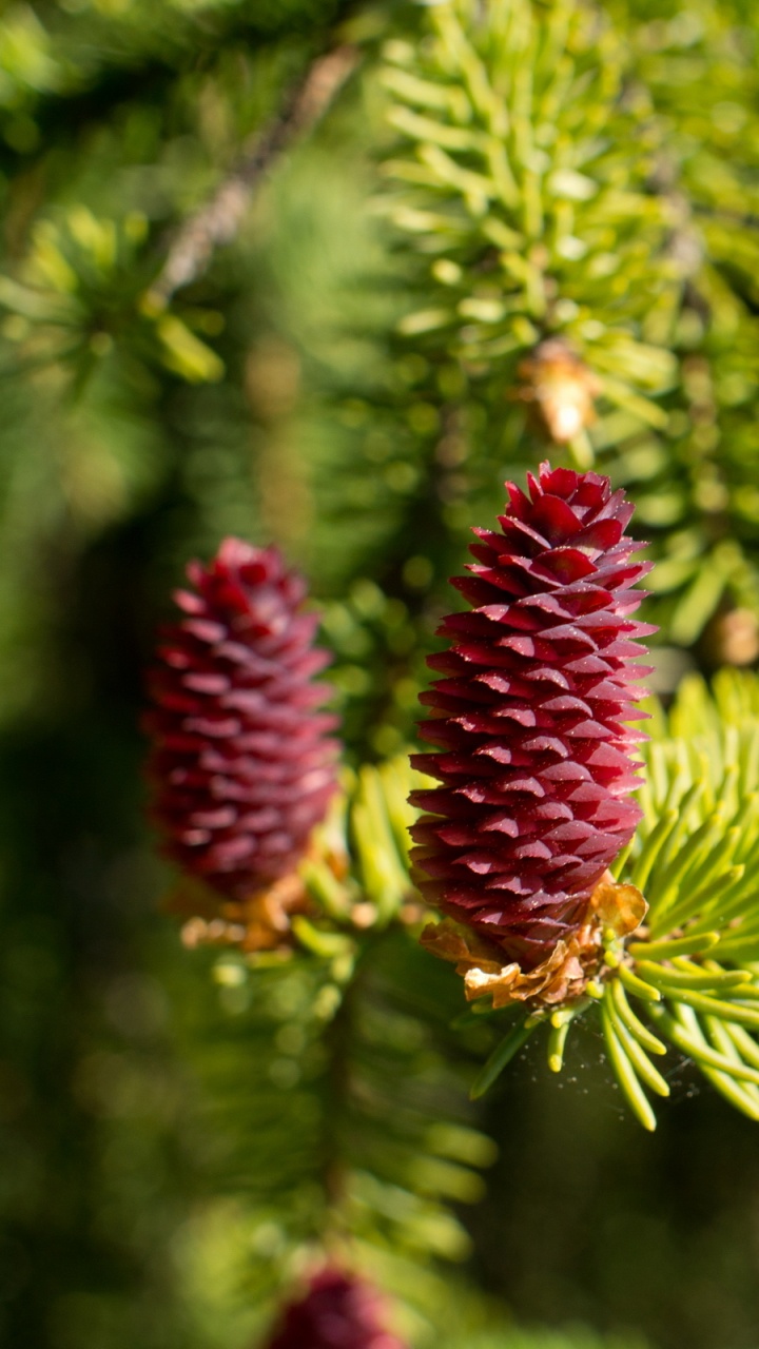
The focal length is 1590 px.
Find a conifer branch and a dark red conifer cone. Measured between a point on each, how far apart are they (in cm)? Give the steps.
Conifer branch: pixel (251, 173), depth ≈ 20.6 cm
Dark red conifer cone: pixel (533, 718), depth ≈ 14.3 cm
Offset across the image ≈ 7.5 cm
Depth offset = 20.6 - 14.3 = 6.3 cm
Straight-line distance = √(offset across the image² + depth offset²) = √(7.5² + 6.3²) = 9.8 cm
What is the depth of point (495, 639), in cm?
14.5
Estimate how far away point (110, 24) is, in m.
0.21
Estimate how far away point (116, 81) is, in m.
0.22
